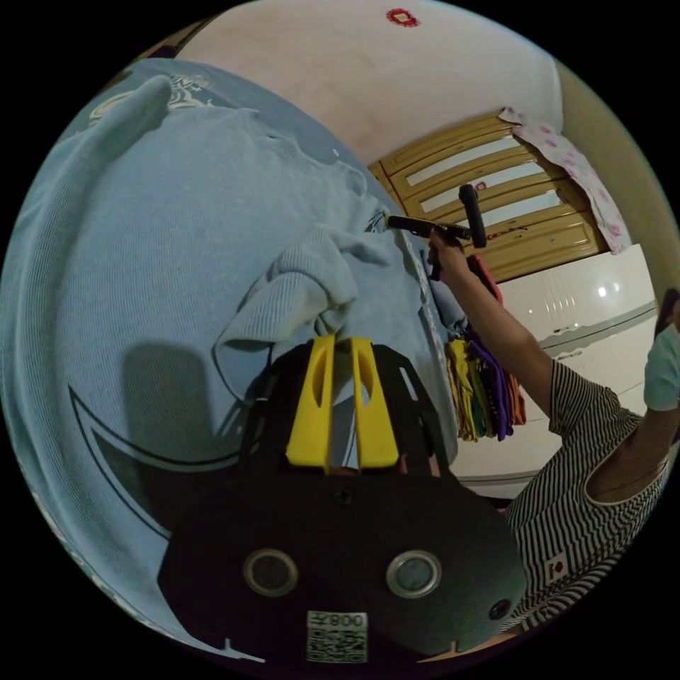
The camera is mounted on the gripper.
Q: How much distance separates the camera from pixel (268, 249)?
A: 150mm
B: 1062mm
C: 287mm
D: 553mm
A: A
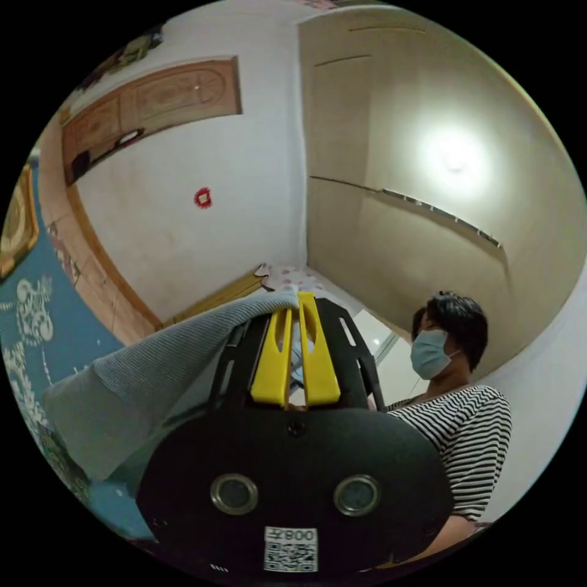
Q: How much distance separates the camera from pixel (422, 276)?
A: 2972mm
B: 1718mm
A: B
